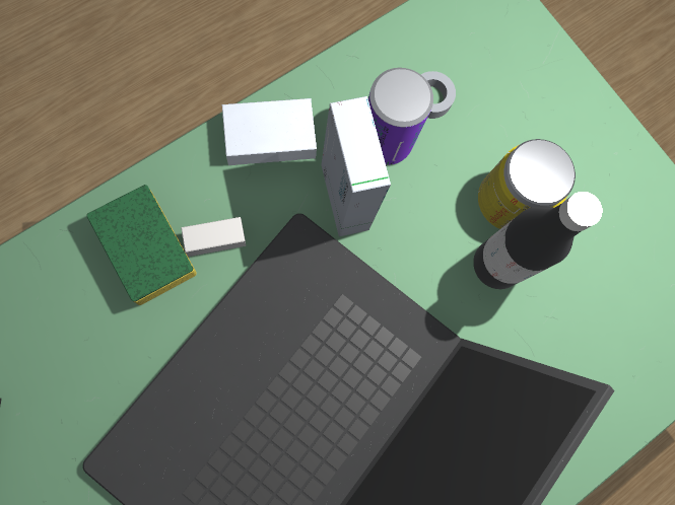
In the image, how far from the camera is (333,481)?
68.9cm

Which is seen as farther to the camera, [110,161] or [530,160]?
[110,161]

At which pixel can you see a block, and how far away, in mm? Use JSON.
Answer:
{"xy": [213, 236], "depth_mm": 722}

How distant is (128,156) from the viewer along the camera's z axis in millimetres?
1423

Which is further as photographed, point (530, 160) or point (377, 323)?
point (377, 323)

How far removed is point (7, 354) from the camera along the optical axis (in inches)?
27.75

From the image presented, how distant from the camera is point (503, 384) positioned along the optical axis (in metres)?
0.626

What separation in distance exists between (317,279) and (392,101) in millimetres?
210

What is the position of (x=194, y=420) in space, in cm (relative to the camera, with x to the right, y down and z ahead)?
(-14.9, 17.5, 69.2)

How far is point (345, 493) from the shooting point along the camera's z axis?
687 millimetres

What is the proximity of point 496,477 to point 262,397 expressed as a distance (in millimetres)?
262

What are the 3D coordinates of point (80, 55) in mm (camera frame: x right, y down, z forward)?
(-569, -438, 1465)

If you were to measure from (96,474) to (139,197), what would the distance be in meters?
0.289

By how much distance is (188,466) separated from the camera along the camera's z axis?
0.682 meters

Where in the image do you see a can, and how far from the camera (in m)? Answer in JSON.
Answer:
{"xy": [399, 111], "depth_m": 0.665}

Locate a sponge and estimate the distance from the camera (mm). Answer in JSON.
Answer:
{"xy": [141, 244], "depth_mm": 706}

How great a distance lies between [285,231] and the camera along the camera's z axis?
0.743m

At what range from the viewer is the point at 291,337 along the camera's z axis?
0.718 metres

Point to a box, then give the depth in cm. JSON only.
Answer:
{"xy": [269, 131], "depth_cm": 74.6}

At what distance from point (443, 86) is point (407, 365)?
1.107 ft
